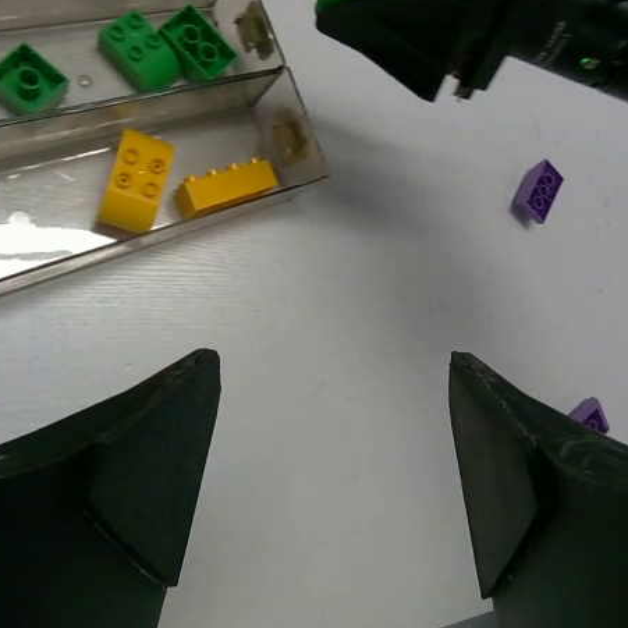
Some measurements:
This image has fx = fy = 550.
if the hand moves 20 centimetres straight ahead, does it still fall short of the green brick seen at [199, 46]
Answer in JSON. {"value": true}
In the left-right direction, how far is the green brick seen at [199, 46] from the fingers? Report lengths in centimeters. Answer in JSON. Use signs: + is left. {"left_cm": 10.2}
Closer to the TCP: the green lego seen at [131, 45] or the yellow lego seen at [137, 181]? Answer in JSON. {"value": "yellow lego"}
